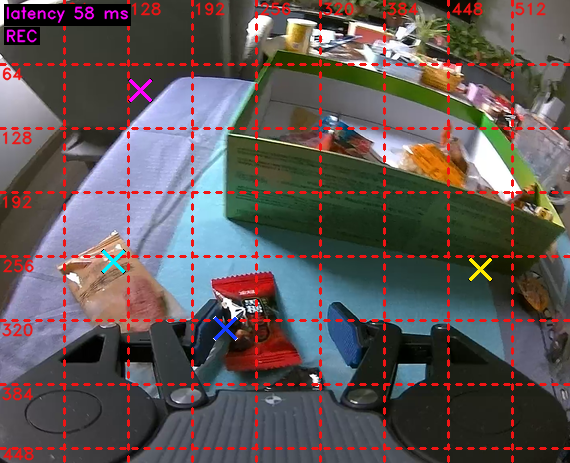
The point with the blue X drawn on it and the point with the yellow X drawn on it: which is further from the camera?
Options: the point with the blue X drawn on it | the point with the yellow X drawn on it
the point with the yellow X drawn on it
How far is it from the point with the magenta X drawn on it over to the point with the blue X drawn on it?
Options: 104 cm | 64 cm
64 cm
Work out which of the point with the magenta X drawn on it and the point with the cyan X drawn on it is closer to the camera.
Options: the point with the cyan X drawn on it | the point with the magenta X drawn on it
the point with the cyan X drawn on it
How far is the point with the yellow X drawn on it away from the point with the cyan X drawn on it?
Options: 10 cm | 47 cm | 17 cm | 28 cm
28 cm
